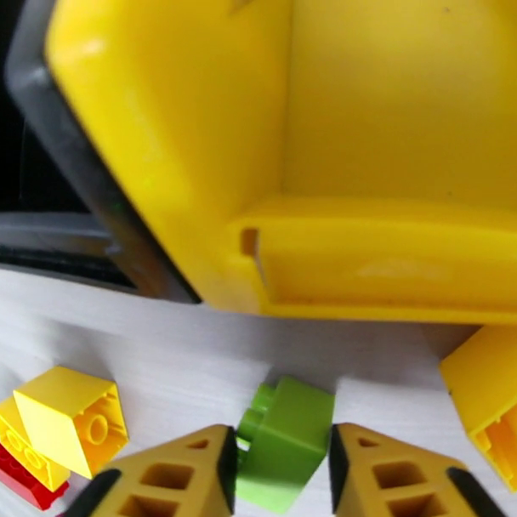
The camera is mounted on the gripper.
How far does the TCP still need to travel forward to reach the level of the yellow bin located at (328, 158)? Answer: ~0.037 m.
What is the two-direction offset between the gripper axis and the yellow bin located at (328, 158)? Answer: 0.008 m to the right; 0.066 m up.
